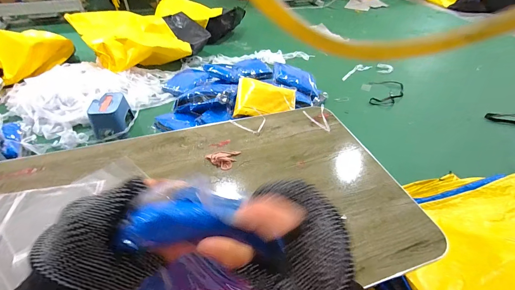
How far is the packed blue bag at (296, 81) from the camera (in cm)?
174.7
